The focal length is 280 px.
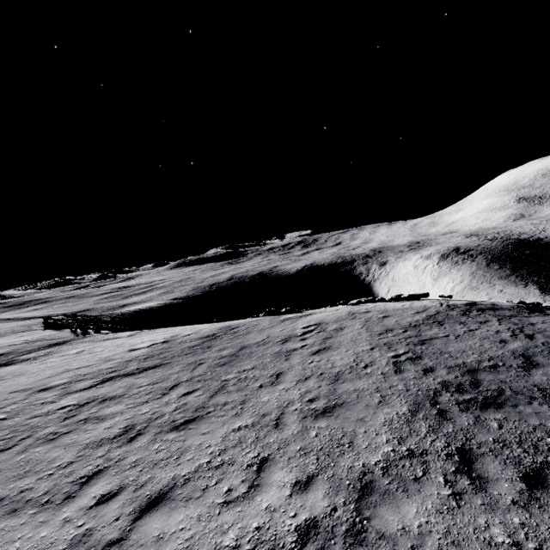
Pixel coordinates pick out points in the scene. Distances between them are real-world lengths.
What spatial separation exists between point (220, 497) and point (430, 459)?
4249mm

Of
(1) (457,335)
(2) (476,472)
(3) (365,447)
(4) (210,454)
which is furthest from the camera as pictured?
(1) (457,335)

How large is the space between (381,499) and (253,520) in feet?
7.40

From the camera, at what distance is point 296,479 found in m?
5.49

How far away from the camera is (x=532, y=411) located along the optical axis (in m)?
6.61

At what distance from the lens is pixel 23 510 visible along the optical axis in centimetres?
586

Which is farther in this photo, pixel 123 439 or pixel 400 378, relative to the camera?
pixel 400 378

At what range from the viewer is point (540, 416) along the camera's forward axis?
21.0 feet

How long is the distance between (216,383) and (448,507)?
7.63 m

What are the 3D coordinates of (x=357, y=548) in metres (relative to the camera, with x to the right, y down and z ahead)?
(1.25, 4.11, 4.13)

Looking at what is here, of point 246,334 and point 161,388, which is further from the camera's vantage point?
point 246,334

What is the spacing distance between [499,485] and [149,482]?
688cm

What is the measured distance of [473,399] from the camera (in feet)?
23.9

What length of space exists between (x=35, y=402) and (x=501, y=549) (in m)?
15.1

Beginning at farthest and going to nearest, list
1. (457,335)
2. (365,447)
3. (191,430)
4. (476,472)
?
(457,335) > (191,430) > (365,447) > (476,472)

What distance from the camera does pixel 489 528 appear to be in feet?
13.6

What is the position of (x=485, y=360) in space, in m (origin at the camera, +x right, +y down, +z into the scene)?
(6.99, 2.84, 9.15)

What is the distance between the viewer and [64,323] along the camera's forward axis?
32688 millimetres

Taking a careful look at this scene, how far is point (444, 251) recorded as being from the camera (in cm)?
7744

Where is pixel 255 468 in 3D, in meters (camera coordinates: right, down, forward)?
(-0.42, 4.18, 5.93)

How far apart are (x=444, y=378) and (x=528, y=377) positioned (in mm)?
2252

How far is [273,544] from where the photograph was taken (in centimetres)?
436

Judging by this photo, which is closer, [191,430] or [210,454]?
[210,454]
